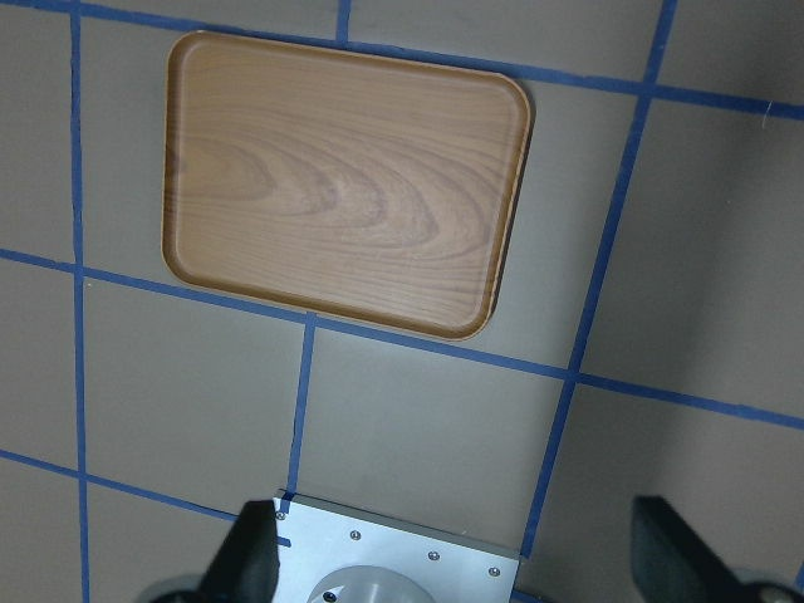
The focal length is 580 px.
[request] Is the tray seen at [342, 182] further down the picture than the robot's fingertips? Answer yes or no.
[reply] no
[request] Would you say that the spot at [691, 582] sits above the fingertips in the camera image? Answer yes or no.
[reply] no
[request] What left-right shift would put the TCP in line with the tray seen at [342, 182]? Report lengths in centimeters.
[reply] left 6.7
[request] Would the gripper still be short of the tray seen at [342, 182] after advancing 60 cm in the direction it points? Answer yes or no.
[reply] no
